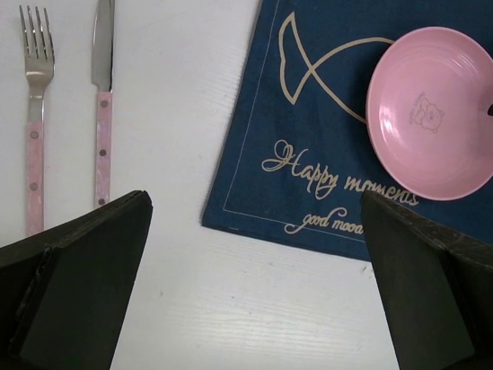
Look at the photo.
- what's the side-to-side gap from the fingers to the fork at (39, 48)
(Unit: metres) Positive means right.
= -0.20
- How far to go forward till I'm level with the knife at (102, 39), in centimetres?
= 22
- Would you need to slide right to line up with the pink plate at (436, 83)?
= Yes
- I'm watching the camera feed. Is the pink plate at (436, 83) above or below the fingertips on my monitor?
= Above
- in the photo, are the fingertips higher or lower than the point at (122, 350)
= Higher
